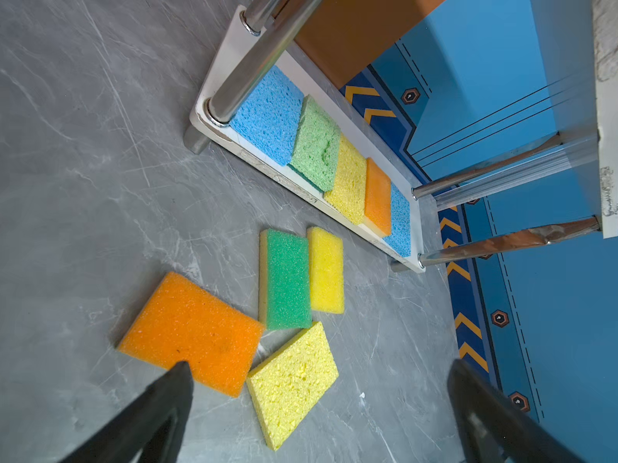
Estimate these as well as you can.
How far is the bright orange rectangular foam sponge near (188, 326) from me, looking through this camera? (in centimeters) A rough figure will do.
approx. 24 cm
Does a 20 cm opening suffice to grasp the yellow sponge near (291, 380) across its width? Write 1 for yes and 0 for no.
1
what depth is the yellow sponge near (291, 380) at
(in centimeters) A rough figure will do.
approx. 31 cm
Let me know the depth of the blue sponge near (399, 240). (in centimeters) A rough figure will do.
approx. 46 cm
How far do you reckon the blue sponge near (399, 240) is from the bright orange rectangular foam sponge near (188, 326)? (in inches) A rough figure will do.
approx. 14 in
